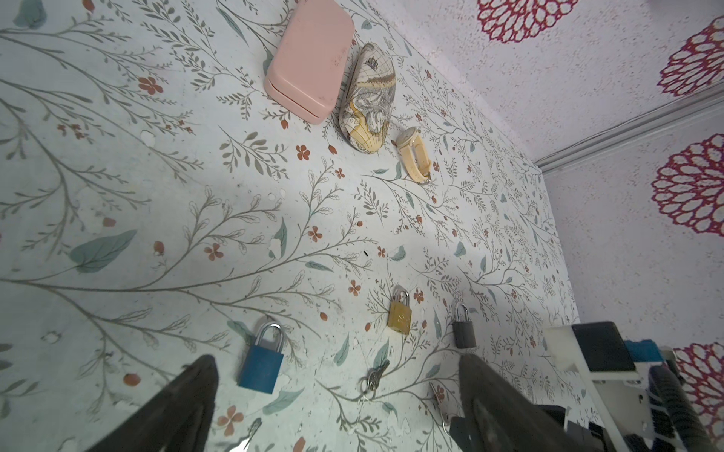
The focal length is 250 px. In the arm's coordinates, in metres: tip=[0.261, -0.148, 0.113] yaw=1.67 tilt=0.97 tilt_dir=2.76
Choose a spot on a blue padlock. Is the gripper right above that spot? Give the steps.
Blue padlock: pixel (261, 362)
Spot straight below the gripper: (254, 349)
Offset right in the picture: about 0.005 m
Offset up in the picture: about -0.008 m
Picture right, in the arm's axes = (cos(yaw), sin(yaw)) = (cos(1.67), sin(1.67)) = (-0.099, 0.995)
Picture up, in the arm's axes = (-sin(yaw), cos(yaw)) = (-0.995, -0.099)
Move = offset right * picture right + offset up * picture up = 0.005 * (-0.099, 0.995) + (-0.008) * (-0.995, -0.099) = (0.007, 0.006) m
Goal = tip + move = (0.261, -0.148) + (0.007, 0.006) = (0.268, -0.142) m
Distance to move = sqrt(0.007^2 + 0.006^2) = 0.009 m
Lined up (within 0.02 m)? 0.009 < 0.02, so yes
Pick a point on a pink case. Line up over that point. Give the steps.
Pink case: pixel (309, 58)
Spot straight below the gripper: (254, 349)
Offset right in the picture: about 0.021 m
Offset up in the picture: about 0.249 m
Picture right, in the arm's axes = (cos(yaw), sin(yaw)) = (cos(1.67), sin(1.67)) = (-0.099, 0.995)
Picture up, in the arm's axes = (-sin(yaw), cos(yaw)) = (-0.995, -0.099)
Move = offset right * picture right + offset up * picture up = 0.021 * (-0.099, 0.995) + 0.249 * (-0.995, -0.099) = (-0.250, -0.004) m
Goal = tip + move = (0.261, -0.148) + (-0.250, -0.004) = (0.011, -0.152) m
Distance to move = sqrt((-0.250)^2 + (-0.004)^2) = 0.250 m
Lined up before moving (within 0.02 m)? 0.250 >= 0.02, so no
